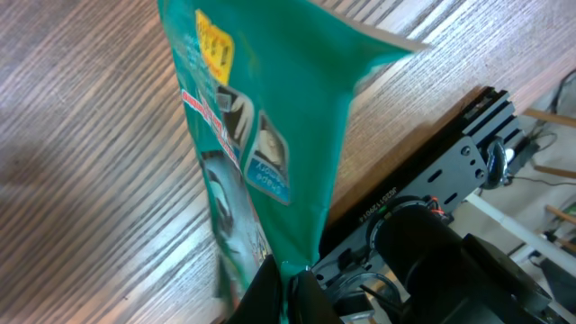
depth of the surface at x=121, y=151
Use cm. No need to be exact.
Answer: 21 centimeters
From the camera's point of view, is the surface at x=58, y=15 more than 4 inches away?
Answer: yep
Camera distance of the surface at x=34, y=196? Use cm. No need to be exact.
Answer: 21 centimeters
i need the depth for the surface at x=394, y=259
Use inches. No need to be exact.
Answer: 10 inches
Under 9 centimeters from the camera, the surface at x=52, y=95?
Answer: nope
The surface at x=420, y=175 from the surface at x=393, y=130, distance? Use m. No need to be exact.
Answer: 0.05 meters
